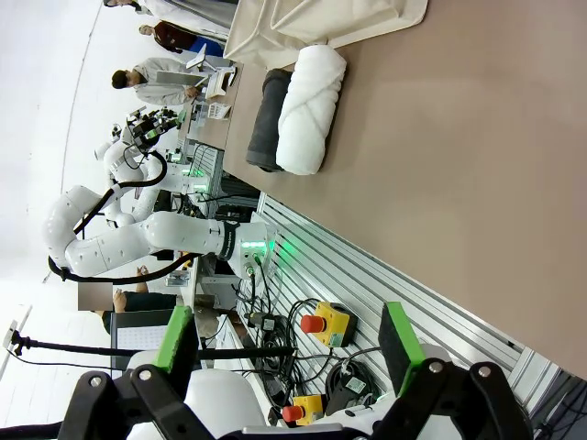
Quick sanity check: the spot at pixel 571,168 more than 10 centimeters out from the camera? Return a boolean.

True

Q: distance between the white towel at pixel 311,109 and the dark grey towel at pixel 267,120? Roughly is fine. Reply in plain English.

Taking depth into account, the white towel at pixel 311,109 and the dark grey towel at pixel 267,120 are 17 centimeters apart.

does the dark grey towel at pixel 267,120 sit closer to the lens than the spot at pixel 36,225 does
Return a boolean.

True

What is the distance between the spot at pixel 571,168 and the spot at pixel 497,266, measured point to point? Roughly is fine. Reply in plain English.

The distance separating the spot at pixel 571,168 and the spot at pixel 497,266 is roughly 11 centimeters.

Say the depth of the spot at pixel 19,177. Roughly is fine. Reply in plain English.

The distance between the lens and the spot at pixel 19,177 is 419 centimeters.

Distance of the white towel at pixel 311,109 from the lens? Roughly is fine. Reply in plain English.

In camera coordinates, the white towel at pixel 311,109 has a depth of 51 centimeters.

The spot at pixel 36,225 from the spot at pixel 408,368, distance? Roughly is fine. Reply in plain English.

Straight-line distance, the spot at pixel 36,225 to the spot at pixel 408,368: 617 centimeters.

